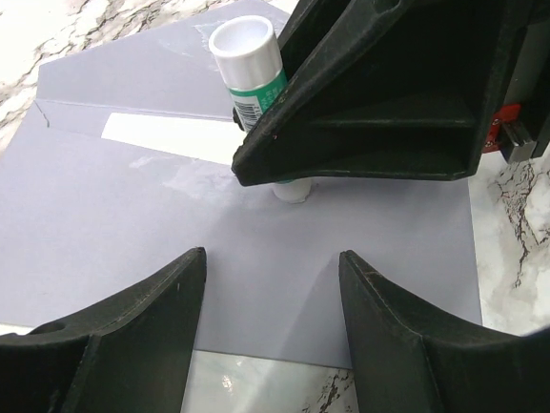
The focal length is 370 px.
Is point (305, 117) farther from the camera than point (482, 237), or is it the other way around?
When point (305, 117) and point (482, 237) are compared by camera distance, the farther is point (482, 237).
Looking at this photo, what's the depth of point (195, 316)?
The distance between the camera and point (195, 316) comes out to 13.3cm.
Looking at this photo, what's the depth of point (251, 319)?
The camera is separated from point (251, 319) by 14.4cm.
